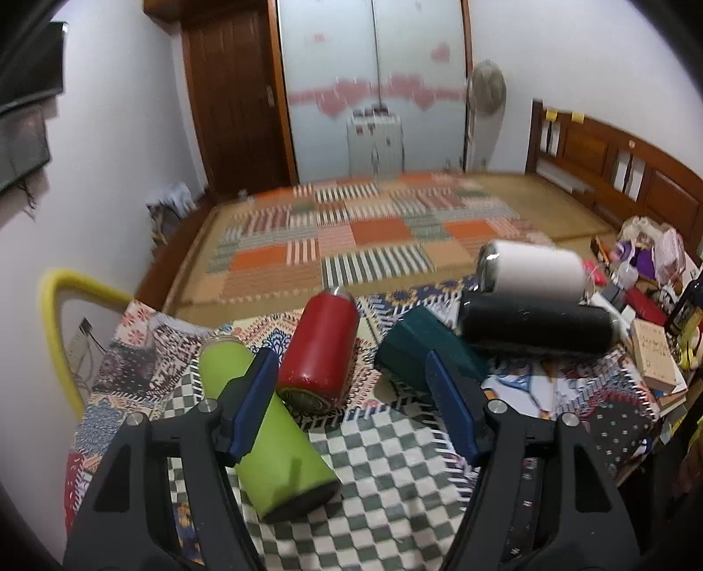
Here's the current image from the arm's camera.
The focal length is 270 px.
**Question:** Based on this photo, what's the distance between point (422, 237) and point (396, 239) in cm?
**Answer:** 7.9 centimeters

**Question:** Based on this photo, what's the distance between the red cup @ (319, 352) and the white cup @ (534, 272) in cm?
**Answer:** 23.7 centimeters

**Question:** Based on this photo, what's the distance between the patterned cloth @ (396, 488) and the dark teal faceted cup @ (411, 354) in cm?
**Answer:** 11.2 centimeters

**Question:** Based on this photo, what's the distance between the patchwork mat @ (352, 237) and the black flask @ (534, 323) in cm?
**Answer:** 66.5 centimeters

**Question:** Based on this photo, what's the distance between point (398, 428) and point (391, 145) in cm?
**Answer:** 171.4 centimeters

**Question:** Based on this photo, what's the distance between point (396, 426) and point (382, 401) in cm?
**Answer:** 3.0 centimeters

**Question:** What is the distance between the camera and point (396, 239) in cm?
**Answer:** 80.4 centimeters

